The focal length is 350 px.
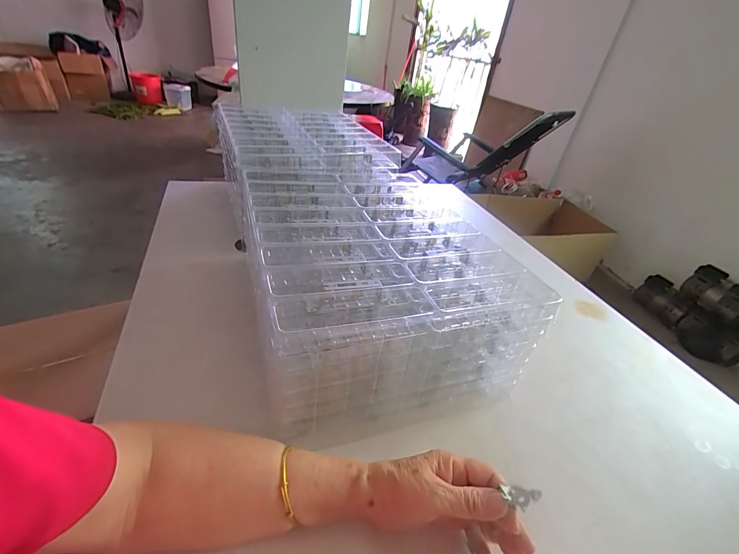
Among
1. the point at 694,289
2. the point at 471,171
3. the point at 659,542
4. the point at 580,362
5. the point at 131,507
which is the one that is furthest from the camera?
the point at 471,171

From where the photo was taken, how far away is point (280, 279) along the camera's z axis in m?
0.42

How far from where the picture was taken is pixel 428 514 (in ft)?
1.04

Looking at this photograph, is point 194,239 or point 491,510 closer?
point 491,510

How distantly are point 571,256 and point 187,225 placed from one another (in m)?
2.01

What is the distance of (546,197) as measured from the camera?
251.8 cm

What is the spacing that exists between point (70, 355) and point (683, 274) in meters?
2.87

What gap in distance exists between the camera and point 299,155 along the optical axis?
2.276ft

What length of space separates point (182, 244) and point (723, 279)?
251.5cm

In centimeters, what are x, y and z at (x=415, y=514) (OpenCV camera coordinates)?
(4.1, 21.2, 31.8)

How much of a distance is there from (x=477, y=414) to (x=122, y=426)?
414 mm

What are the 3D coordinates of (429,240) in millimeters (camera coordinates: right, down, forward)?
(92, -57, 545)

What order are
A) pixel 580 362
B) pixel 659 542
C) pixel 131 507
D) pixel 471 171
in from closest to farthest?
pixel 131 507
pixel 659 542
pixel 580 362
pixel 471 171

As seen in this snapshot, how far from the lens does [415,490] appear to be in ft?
1.04

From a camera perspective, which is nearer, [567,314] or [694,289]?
[567,314]

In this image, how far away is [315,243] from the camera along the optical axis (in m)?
0.48

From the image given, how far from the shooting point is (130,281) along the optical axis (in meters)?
1.83

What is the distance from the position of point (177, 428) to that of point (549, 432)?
0.45 m

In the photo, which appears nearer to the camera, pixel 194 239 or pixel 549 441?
pixel 549 441

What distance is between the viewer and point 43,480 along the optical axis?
22.6 cm

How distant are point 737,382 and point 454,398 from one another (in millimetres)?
2289

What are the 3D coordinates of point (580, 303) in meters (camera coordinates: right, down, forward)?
(0.439, 0.055, 0.739)

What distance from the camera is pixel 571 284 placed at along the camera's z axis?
818mm
